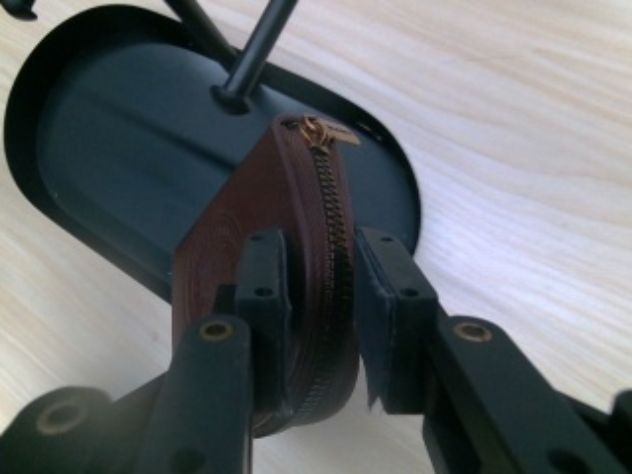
How far is point (62, 354) from where the picture was taken in millimetres? Just the number. 284
How much distance lies between point (48, 247) and point (135, 91), point to point in millimetres? Just the number. 130
How far off is point (54, 279) from whoever took this picture in millimetres? Just the number. 292
depth of point (135, 91)
Answer in millimetres. Just the number. 298
Please report the distance between the lens and point (447, 34). Answer in millimetres. Just the number. 268
How far does point (54, 279) sit from point (344, 62) in millimetres? Just the number. 250
